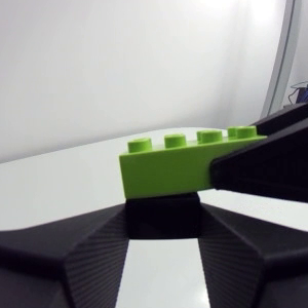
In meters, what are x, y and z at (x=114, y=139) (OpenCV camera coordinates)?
(-0.122, -0.045, 0.713)

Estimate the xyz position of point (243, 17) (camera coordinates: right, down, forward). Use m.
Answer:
(0.383, -0.582, 0.826)

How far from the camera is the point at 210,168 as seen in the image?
9.3 centimetres

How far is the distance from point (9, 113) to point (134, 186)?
55.0 centimetres

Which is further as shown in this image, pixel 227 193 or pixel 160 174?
pixel 227 193

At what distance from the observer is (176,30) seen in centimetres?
68.3

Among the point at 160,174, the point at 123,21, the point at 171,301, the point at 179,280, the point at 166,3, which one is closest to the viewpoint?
the point at 160,174

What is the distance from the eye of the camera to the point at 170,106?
2.707 feet

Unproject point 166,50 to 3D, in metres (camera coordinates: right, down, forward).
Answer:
(0.040, -0.334, 0.698)

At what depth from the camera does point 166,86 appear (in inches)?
30.45

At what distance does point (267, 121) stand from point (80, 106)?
57.9 centimetres

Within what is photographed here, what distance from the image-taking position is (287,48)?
2.335 feet

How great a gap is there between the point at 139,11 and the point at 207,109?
0.516 meters

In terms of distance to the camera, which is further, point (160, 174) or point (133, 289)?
point (133, 289)

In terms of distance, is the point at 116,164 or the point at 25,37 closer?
the point at 25,37

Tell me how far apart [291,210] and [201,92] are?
0.572 metres

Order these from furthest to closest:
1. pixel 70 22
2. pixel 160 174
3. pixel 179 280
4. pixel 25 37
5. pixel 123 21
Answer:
pixel 123 21
pixel 70 22
pixel 25 37
pixel 179 280
pixel 160 174

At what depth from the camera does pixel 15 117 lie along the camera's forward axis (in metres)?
0.516

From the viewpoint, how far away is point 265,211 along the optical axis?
0.489 metres

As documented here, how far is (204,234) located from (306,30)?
71.33 inches

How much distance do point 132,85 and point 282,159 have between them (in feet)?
2.144

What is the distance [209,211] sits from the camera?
90 mm

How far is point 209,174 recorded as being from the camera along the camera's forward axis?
94 millimetres
